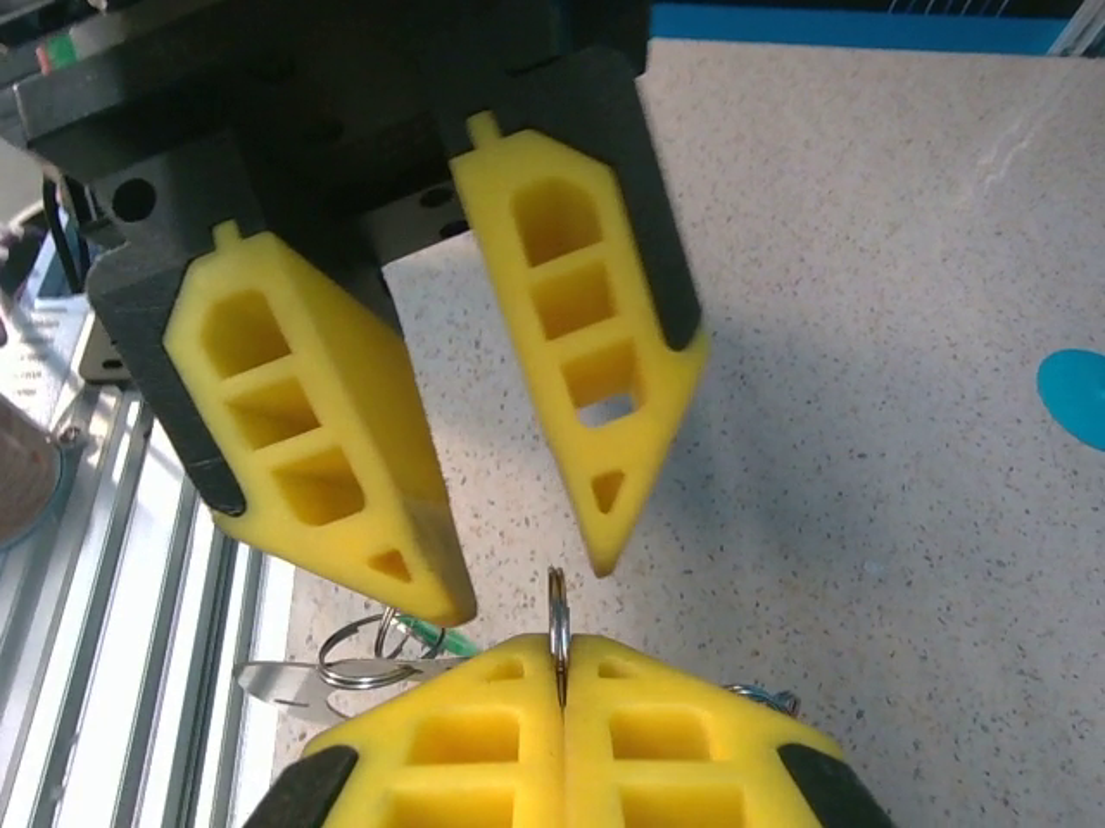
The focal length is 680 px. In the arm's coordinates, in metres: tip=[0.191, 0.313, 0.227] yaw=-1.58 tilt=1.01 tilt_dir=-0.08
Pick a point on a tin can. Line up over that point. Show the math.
Tin can: pixel (28, 449)
Going straight down, the gripper lands at: (502, 774)
Gap right in the image ~ -0.216 m
Gap up in the image ~ 0.124 m
Image right, in the arm's axes = (cos(yaw), sin(yaw)) = (cos(-1.58), sin(-1.58)) = (-0.009, -1.000)
Image up, in the arm's axes = (-sin(yaw), cos(yaw)) = (1.000, -0.009)
Move = gap right * image right + gap up * image up = -0.216 * (-0.009, -1.000) + 0.124 * (1.000, -0.009) = (0.126, 0.215) m
Target = tip + move = (0.191, 0.313) + (0.126, 0.215) = (0.317, 0.528) m
Length of the move = sqrt(0.126**2 + 0.215**2) = 0.249 m
Already lined up (within 0.02 m)? 0.249 >= 0.02, so no
